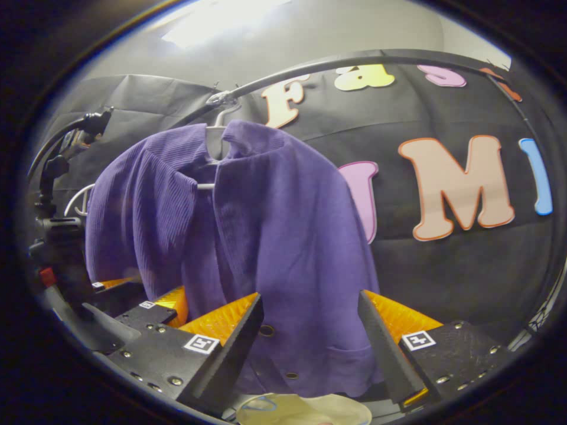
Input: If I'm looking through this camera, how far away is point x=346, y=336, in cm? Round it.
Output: 19
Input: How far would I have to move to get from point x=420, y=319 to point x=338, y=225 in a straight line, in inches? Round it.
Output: 6
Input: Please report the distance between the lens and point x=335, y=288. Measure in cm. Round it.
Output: 20
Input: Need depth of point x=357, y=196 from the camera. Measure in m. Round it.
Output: 0.48
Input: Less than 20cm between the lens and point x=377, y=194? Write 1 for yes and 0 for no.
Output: 0
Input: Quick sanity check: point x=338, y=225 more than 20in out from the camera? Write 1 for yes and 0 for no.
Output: 0
